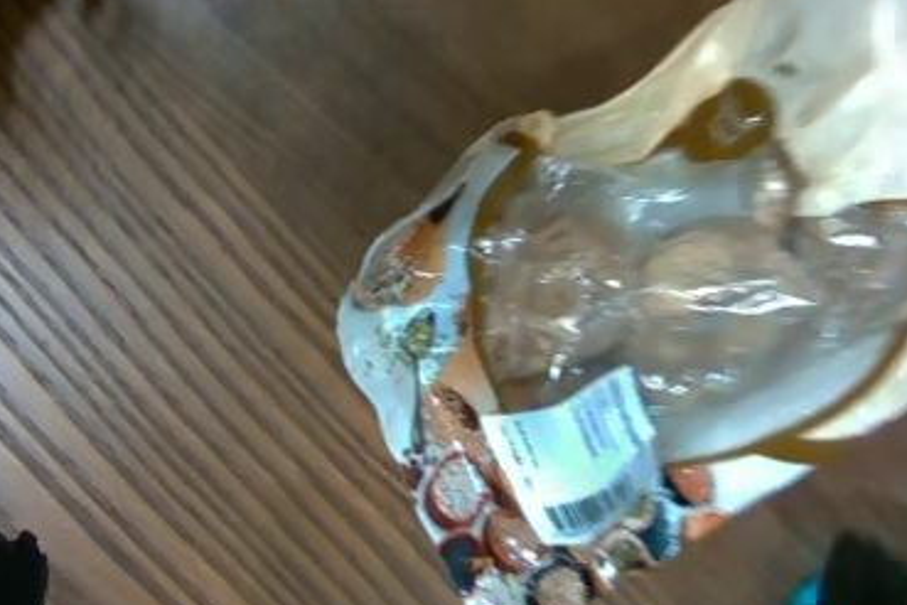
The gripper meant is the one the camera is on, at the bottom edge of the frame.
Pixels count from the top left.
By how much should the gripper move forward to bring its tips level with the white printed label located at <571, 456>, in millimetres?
The white printed label located at <571, 456> is 86 mm ahead.

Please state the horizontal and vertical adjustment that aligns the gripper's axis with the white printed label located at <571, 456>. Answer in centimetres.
The sideways and vertical offset from the gripper's axis to the white printed label located at <571, 456> is 3.6 cm to the right and 4.7 cm down.

